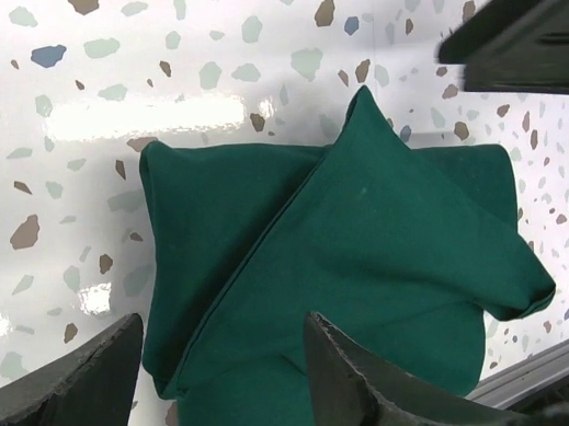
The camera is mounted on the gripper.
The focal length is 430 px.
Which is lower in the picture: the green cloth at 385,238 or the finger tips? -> the finger tips
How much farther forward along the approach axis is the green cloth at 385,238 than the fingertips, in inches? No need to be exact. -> about 4 in
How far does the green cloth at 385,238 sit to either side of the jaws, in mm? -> right 93 mm
